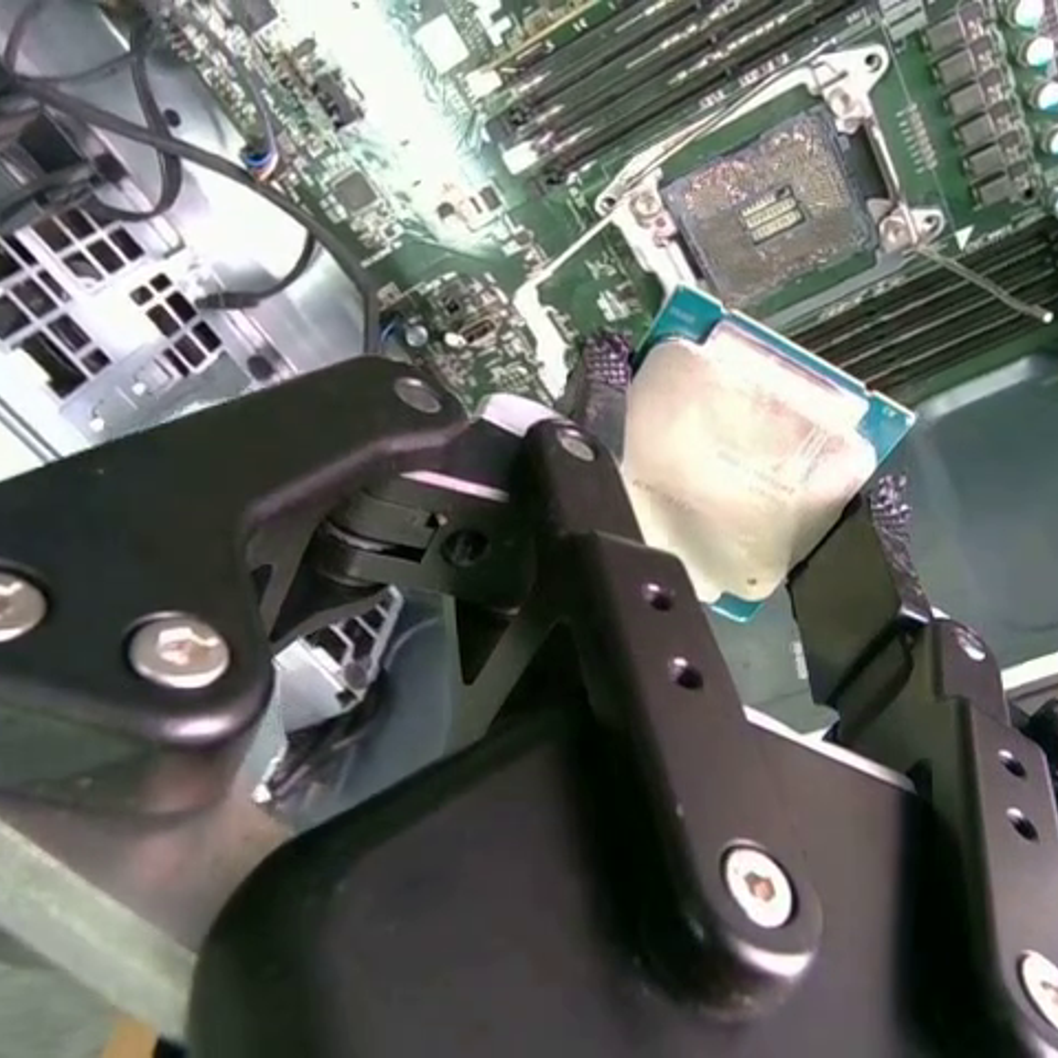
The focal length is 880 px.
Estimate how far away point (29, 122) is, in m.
0.231
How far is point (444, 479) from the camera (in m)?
0.101
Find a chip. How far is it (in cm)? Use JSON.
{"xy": [768, 214], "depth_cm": 29.3}
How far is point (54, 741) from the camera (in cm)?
5.5
